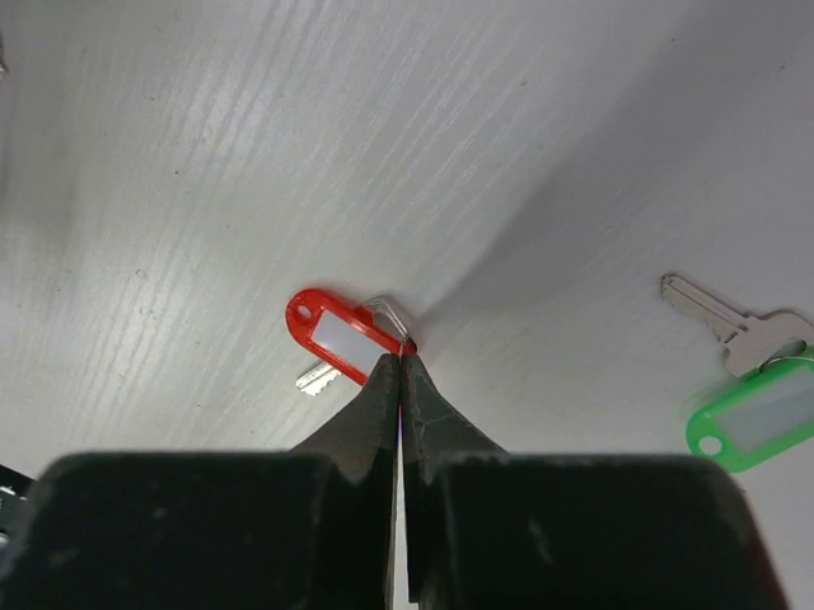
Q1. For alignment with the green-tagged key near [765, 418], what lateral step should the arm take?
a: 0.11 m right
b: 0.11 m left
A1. a

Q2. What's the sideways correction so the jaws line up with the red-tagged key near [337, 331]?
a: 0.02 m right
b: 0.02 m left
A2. b

